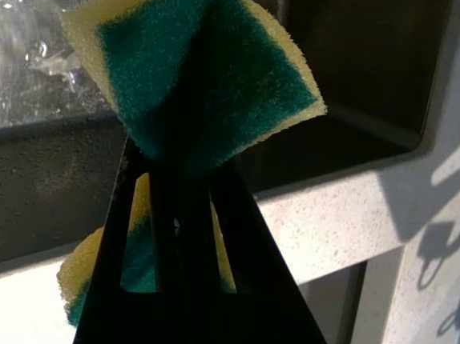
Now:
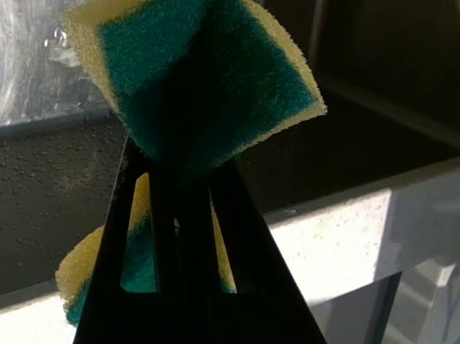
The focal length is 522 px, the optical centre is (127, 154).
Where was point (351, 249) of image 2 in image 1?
[312, 236]
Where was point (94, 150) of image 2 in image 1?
[72, 151]
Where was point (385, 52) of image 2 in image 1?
[339, 61]
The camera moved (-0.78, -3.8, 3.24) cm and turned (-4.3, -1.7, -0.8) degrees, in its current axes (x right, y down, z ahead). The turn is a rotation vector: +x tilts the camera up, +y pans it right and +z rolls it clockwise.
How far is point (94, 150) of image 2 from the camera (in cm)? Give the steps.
In image 1: (72, 151)
Lens distortion: small
With the camera's turn undone = (72, 151) rotated by (4.3, 1.7, 0.8) degrees = (88, 111)
Parallax in y = 111 - 150 = -39 px
Pixels from centre = 111 - 154 = -43 px
Depth = (focal length × move down - pixels from centre × move ahead) / parallax = (522 × (-3.8) - (-43) × 3.24) / (-39) = (-1983.6 - (-139.32)) / (-39) = -1844.28 / (-39) = 47.3 cm
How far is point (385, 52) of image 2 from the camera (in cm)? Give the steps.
In image 1: (339, 61)
Lens distortion: small
With the camera's turn undone = (339, 61) rotated by (4.3, 1.7, 0.8) degrees = (363, 22)
Parallax in y = 22 - 52 = -30 px
Pixels from centre = 22 - 154 = -132 px
Depth = (focal length × move down - pixels from centre × move ahead) / parallax = (522 × (-3.8) - (-132) × 3.24) / (-30) = (-1983.6 - (-427.68)) / (-30) = -1555.92 / (-30) = 51.9 cm
